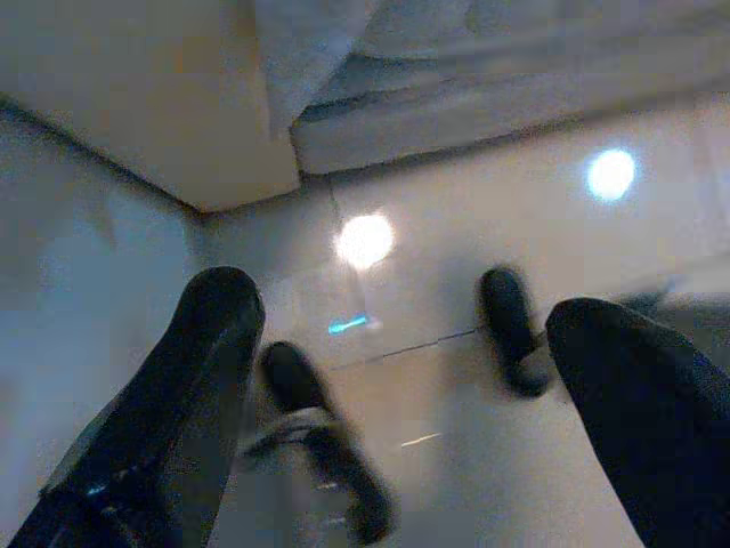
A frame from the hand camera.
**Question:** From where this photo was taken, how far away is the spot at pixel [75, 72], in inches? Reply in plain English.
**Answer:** In this image, the depth of the spot at pixel [75, 72] is roughly 8.5 inches.

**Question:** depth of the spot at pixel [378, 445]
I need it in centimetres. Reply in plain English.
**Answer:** In this image, the depth of the spot at pixel [378, 445] is roughly 64.9 centimetres.

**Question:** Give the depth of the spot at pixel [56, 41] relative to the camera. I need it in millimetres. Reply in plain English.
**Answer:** Along the camera's viewing axis, the spot at pixel [56, 41] is 190 millimetres out.

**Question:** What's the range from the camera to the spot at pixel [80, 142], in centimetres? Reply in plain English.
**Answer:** In camera coordinates, the spot at pixel [80, 142] has a depth of 30.0 centimetres.

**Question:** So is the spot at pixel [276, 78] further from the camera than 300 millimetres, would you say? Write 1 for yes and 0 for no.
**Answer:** 0

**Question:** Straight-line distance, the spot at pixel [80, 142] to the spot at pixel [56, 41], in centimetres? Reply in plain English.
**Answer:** The actual distance between the spot at pixel [80, 142] and the spot at pixel [56, 41] is close to 12.5 centimetres.

